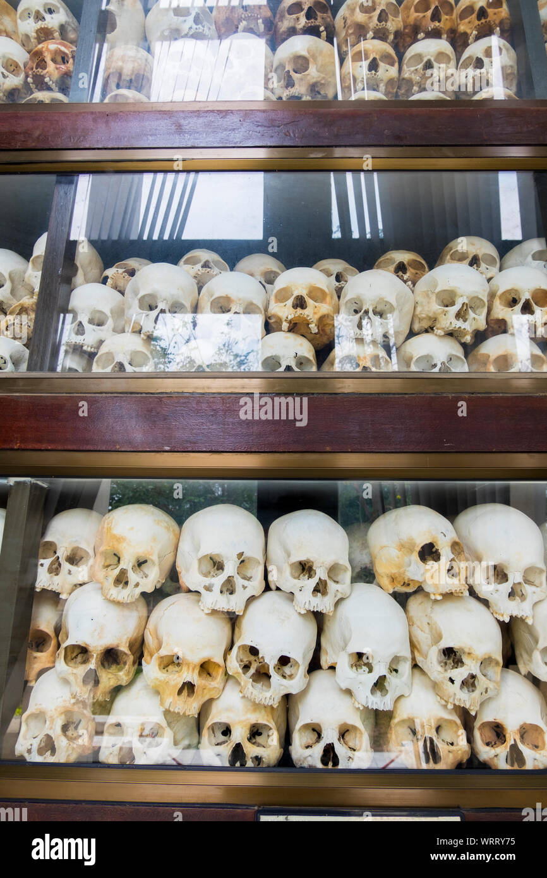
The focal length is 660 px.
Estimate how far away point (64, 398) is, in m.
0.976
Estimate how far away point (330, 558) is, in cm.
95.0
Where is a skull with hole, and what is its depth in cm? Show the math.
Pixel: (368, 647)
Endpoints: (357, 582), (379, 709)
Size in pixels = sqrt((379 - 357)**2 + (709 - 582)**2) = 129 px
True size ~ 18.1 cm
Depth = focal length * true size / size in pixels = 660 * 18.1 / 129 = 92.6 cm
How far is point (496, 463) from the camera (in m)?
0.950
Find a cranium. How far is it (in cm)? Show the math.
Pixel: (185, 653)
Endpoints: (184, 594), (187, 715)
Size in pixels = sqrt((187 - 184)**2 + (715 - 594)**2) = 121 px
True size ~ 16.9 cm
Depth = focal length * true size / size in pixels = 660 * 16.9 / 121 = 92.2 cm
